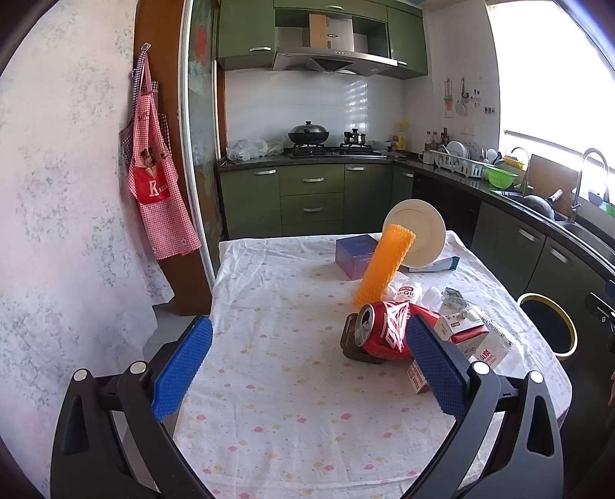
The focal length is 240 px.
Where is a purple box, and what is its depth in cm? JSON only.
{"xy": [354, 253], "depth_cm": 43.1}
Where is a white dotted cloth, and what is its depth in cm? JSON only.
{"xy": [269, 346], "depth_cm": 31.3}
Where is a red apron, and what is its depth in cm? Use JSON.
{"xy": [154, 180], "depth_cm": 82.0}
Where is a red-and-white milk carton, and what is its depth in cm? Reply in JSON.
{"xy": [467, 338], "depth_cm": 17.3}
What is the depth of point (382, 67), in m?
1.377
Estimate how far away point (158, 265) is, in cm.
101.6
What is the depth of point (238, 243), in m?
0.537
